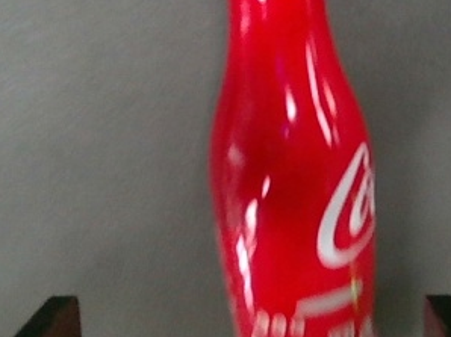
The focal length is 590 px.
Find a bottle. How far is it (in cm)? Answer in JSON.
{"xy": [291, 142], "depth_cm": 15.0}
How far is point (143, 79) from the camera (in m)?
0.193
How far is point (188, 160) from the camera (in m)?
0.202
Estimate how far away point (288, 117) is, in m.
0.149
